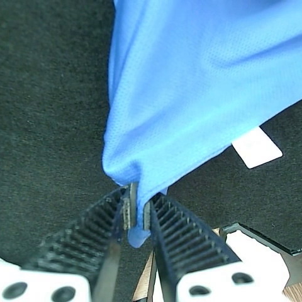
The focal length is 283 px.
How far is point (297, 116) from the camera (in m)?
0.18
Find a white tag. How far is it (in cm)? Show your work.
Pixel: (257, 147)
Edge pixels: (241, 158), (271, 140)
Size in the image = √((271 − 241)² + (158 − 140)²) = 35 px
Real size ≈ 2.3 cm
Distance from the camera = focal length × real size ÷ size in the image = 283 × 2.3 ÷ 35 = 18.6 cm
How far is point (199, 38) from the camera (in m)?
0.14
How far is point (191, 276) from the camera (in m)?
0.08
